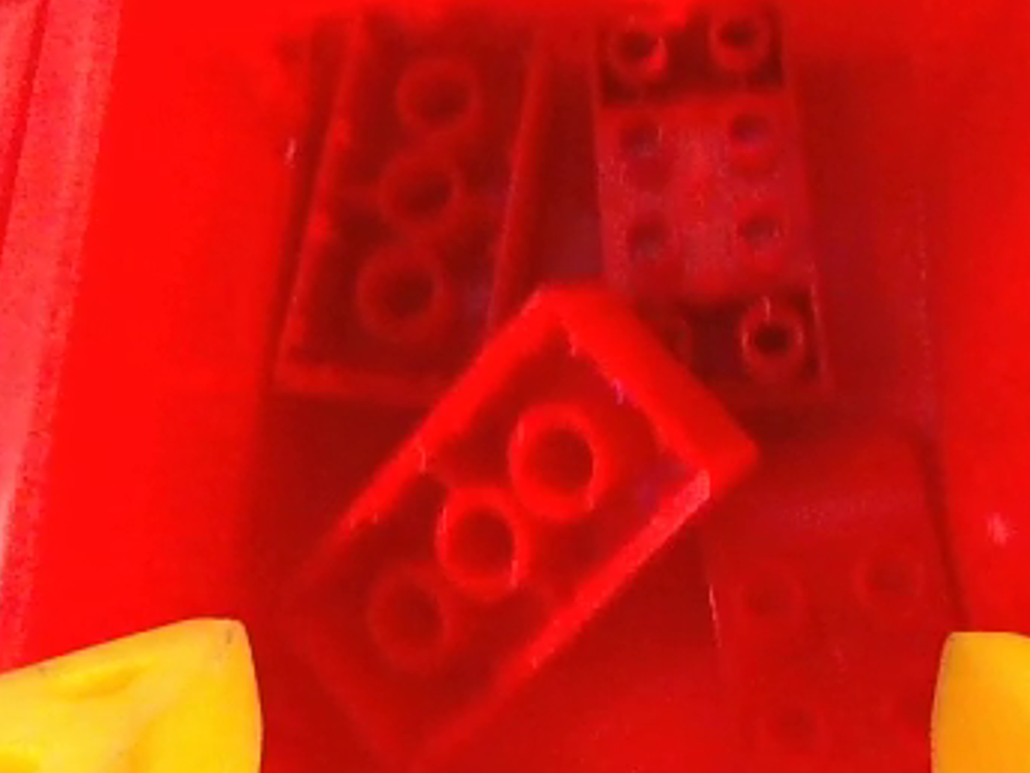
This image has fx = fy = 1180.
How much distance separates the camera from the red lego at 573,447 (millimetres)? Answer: 156 mm
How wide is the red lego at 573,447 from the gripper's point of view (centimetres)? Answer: 3.3 cm
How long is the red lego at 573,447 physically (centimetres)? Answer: 6.5 cm
